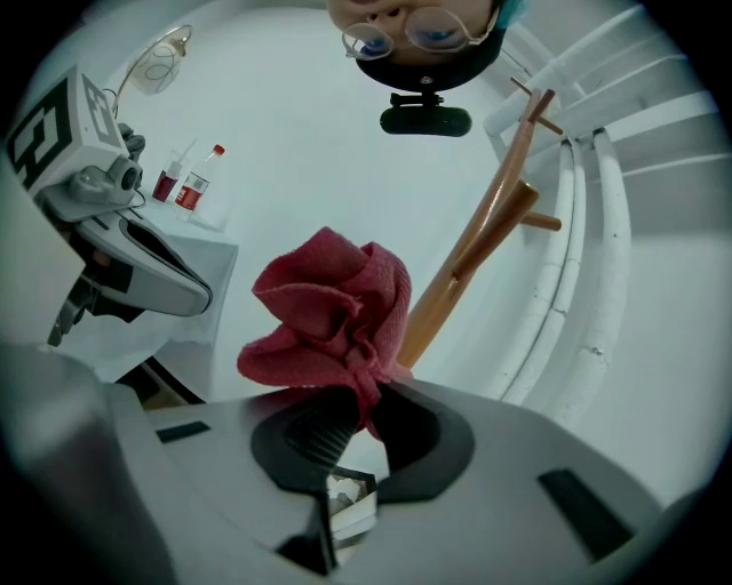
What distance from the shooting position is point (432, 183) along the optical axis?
0.551 meters

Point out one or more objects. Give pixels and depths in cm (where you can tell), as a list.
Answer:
- cloth [331, 311]: 10.0 cm
- pole [480, 241]

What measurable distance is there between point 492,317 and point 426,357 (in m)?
0.359

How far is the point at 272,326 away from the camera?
0.522 metres

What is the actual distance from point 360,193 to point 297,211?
8.07 inches

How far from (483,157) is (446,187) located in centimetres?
32.4

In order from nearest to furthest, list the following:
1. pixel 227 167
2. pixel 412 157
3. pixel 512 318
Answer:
pixel 227 167
pixel 412 157
pixel 512 318

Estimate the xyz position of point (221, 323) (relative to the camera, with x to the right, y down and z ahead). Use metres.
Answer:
(-0.500, 0.120, 0.489)

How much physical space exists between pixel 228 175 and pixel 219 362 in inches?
25.79

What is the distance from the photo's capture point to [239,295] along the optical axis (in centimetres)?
49.1

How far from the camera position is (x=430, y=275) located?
22.98 inches

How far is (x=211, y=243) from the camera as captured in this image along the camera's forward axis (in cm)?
37.6

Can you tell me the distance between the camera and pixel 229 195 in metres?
0.429

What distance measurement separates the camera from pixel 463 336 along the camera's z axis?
0.637 m

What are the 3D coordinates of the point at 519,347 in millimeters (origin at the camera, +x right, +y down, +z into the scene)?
(814, 311, 708)

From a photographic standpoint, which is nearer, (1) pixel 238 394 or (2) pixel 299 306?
(2) pixel 299 306

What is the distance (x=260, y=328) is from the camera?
51.5cm

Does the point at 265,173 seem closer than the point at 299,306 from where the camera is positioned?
No
